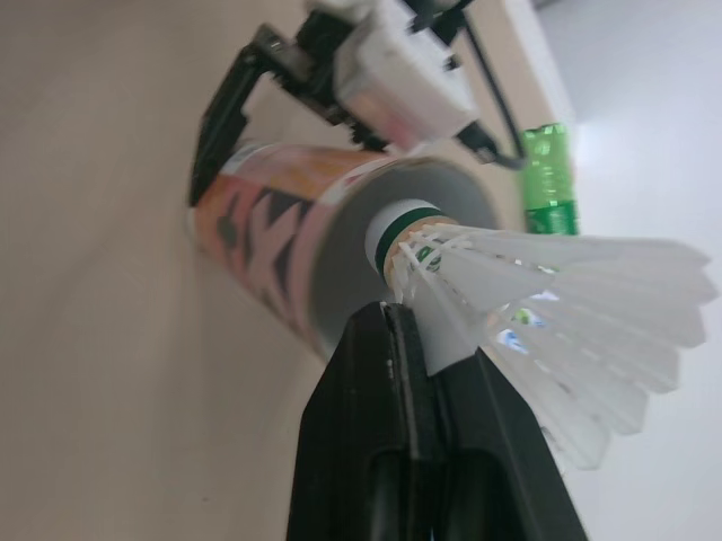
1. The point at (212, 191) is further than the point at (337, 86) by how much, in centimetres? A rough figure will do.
Estimated 4 cm.
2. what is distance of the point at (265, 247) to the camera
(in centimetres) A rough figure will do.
Maybe 14 cm.
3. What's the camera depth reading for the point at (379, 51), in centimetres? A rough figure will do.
Roughly 13 cm from the viewpoint.
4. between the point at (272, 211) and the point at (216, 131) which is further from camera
The point at (216, 131) is further away.
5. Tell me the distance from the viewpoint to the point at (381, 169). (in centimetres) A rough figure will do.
Close to 11 cm.
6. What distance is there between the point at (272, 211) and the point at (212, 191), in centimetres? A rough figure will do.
It's about 7 cm.
